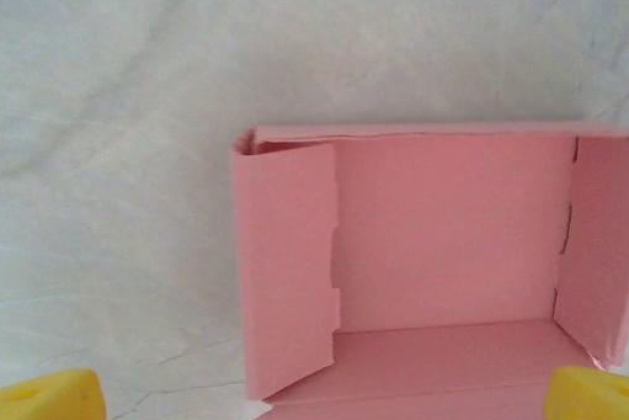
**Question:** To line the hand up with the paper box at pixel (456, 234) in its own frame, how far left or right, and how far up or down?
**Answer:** Right 6.3 cm, down 3.6 cm

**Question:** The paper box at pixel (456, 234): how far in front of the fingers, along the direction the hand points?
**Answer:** Approximately 12.9 cm

